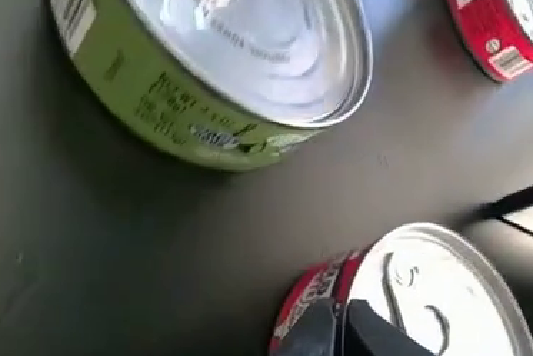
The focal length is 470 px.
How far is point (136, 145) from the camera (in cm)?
11.6
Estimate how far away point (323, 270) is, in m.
0.128
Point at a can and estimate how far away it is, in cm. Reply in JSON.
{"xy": [225, 65], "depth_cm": 10.2}
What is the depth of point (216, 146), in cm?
11.7
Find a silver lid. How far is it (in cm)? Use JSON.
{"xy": [269, 40], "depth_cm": 11.4}
